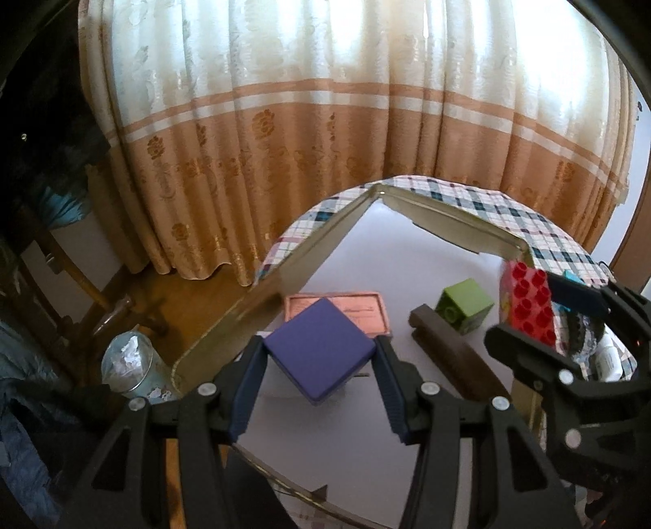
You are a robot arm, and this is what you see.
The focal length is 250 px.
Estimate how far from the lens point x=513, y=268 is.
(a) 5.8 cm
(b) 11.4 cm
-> (b) 11.4 cm
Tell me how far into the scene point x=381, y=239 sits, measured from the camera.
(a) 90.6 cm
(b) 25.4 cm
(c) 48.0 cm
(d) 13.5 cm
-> (b) 25.4 cm
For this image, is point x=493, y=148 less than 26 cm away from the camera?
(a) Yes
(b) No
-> (b) No
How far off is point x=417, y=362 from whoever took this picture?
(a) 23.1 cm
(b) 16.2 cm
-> (b) 16.2 cm
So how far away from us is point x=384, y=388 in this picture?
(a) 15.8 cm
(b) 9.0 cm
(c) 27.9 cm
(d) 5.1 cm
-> (b) 9.0 cm
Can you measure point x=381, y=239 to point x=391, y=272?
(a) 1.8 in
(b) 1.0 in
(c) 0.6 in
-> (a) 1.8 in
